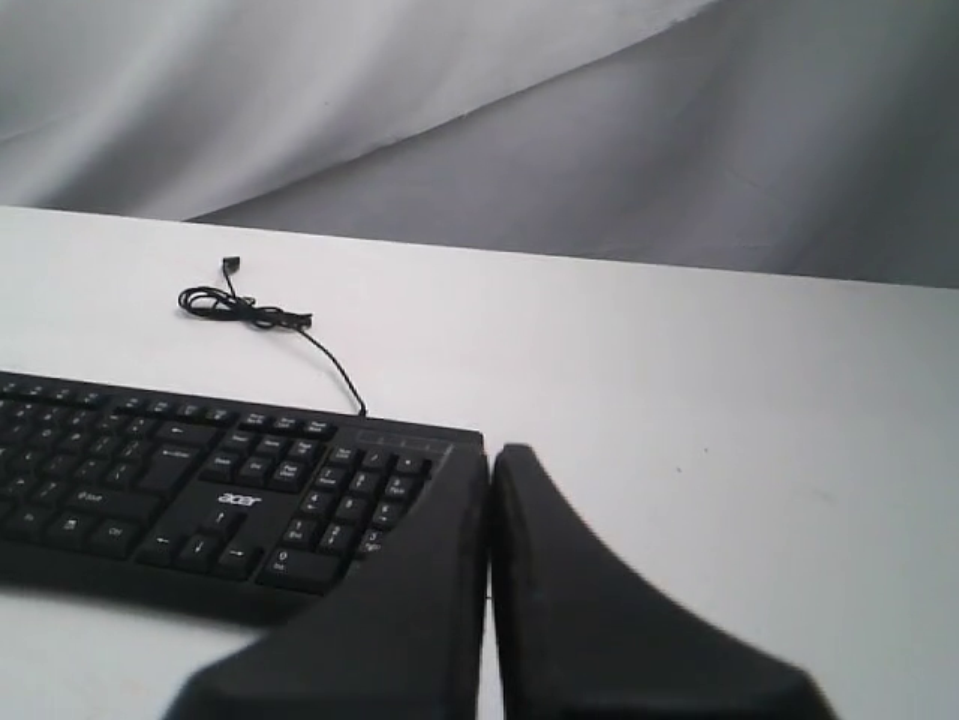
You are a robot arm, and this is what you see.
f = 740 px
What's the approach-axis offset to the keyboard @ (221, 509) from the fingertips? Give it in cm. Roughly is fine. Answer in a sentence.
=> The remaining forward travel before the fingers are even with the keyboard @ (221, 509) is 22 cm.
By how much, and which way, is the keyboard @ (221, 509) off to the side of the gripper? Give it in cm. Roughly is fine. Answer in a sentence.
=> The horizontal offset in the image from the tool tip to the keyboard @ (221, 509) is 13 cm to the left.
